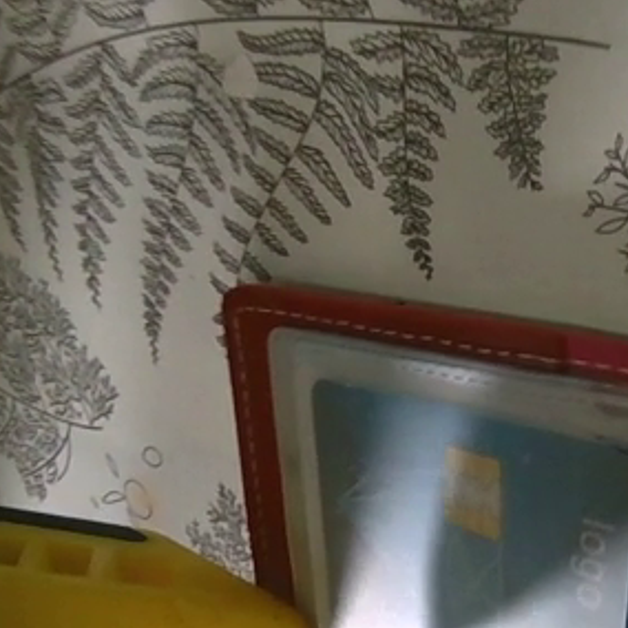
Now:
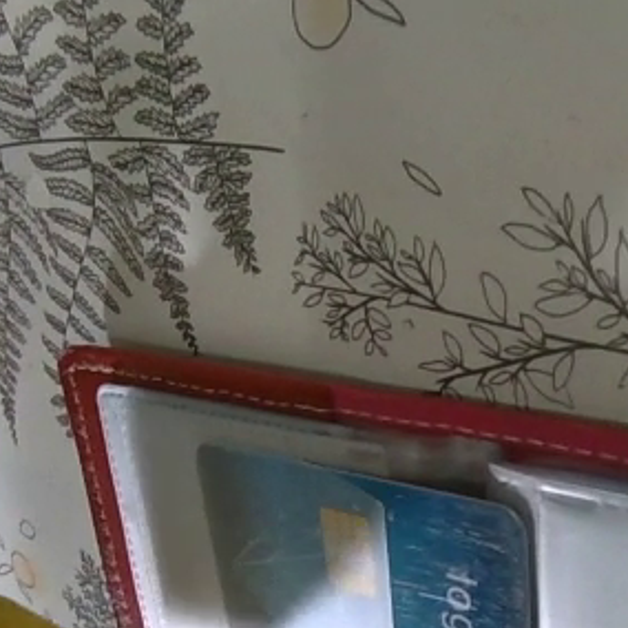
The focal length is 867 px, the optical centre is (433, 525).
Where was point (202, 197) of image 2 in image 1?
[477, 96]
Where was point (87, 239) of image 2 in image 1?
[301, 137]
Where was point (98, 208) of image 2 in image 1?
[323, 102]
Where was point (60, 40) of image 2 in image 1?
out of view
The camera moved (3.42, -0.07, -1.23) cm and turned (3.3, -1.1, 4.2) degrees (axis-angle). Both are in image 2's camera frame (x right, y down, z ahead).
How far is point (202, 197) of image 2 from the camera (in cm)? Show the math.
Match in image 1: (477, 96)
Lens distortion: small
Corrected for the turn = (477, 96) rotated by (-3.3, 1.1, -4.2) degrees = (463, 154)
Shift in x = 463 - 202 = 261 px
Pixels from centre = 463 - 433 = 30 px
Depth = (focal length * move right - pixels from centre * move ahead) / shift = (867 * 3.42 - 30 * (-1.23)) / 261 = (2965.14 - (-36.9)) / 261 = 3002.04 / 261 = 11.5 cm
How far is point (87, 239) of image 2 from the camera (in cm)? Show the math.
Match in image 1: (301, 137)
Lens distortion: small
Corrected for the turn = (301, 137) rotated by (-3.3, 1.1, -4.2) degrees = (295, 206)
Shift in x = 295 - 87 = 208 px
Pixels from centre = 295 - 433 = -138 px
Depth = (focal length * move right - pixels from centre * move ahead) / shift = (867 * 3.42 - (-138) * (-1.23)) / 208 = (2965.14 - 169.74) / 208 = 2795.4 / 208 = 13.4 cm
